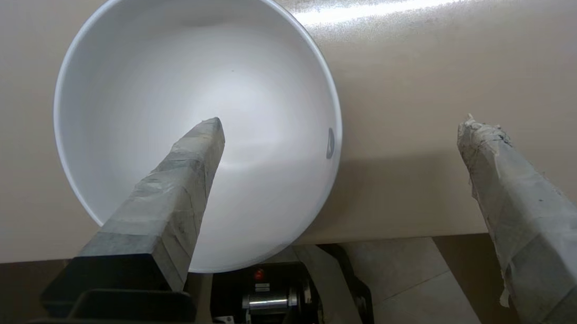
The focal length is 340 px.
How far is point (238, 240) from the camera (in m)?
0.149
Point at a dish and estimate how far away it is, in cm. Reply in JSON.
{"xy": [189, 79], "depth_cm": 16.6}
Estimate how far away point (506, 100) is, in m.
0.178
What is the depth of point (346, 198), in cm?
19.4
